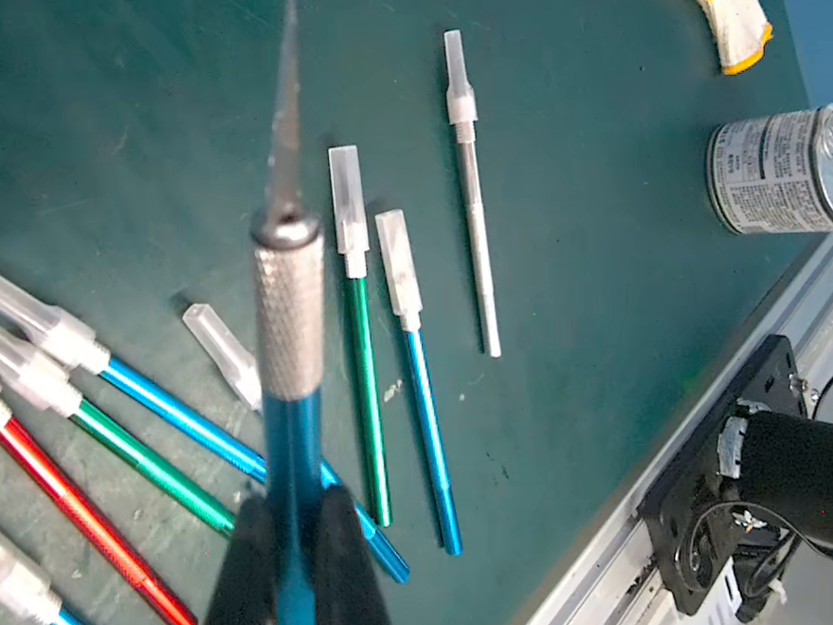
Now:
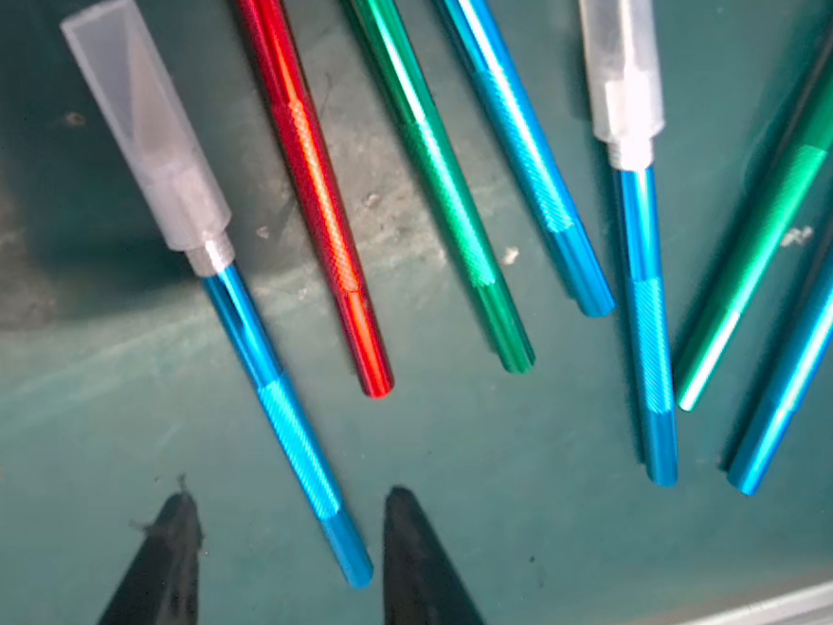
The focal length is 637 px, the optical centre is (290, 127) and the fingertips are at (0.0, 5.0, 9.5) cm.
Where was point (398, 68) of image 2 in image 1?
[120, 443]
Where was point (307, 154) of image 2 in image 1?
[85, 515]
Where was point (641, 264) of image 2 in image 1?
[307, 460]
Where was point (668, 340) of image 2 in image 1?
[358, 489]
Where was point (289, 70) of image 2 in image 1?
[57, 477]
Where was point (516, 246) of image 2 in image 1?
[237, 489]
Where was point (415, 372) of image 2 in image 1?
[210, 603]
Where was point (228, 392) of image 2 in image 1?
out of view
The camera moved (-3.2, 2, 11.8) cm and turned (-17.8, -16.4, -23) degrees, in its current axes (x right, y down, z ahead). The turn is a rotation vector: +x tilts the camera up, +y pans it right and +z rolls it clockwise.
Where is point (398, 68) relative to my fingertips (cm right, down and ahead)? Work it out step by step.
Same point in image 1: (120, 443)
Lens distortion: small
With the camera's turn undone = (120, 443) rotated by (17.8, 16.4, 23) degrees = (250, 174)
Parallax in x = 250 - 398 = -148 px
Pixels from centre = 250 - 290 = -40 px
Depth = (focal length × move right - pixels from centre × move ahead) / parallax = (637 × (-3.2) - (-40) × 11.8) / (-148) = (-2038.4 - (-472)) / (-148) = -1566.4 / (-148) = 10.6 cm
Right of the camera = (x - centre x) × depth / focal length = (398 - 290) × 10.6 / 637 = 1.8 cm
Down from the camera = (y - centre y) × depth / focal length = (68 - 127) × 10.6 / 637 = -1.0 cm
From the fingertips = (right, down, depth) - fingertips = (1.8, -1.0, 10.6) - (0.0, 5.0, 9.5) = (1.8, -6.0, 1.1) cm
Between the fingers? no
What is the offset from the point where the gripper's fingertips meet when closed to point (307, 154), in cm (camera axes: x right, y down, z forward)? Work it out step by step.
Same point in image 1: (85, 515)
Lens distortion: small, but non-square pixels can throw off triangulation
Depth ≈ 11.4 cm
Right of the camera = (x - centre x) × depth / focal length = (307 - 290) × 11.4 / 637 = 0.3 cm
Down from the camera = (y - centre y) × depth / focal length = (154 - 127) × 11.4 / 637 = 0.5 cm
From the fingertips = (right, down, depth) - fingertips = (0.3, 0.5, 11.4) - (0.0, 5.0, 9.5) = (0.3, -4.5, 1.9) cm
Between the fingers? no
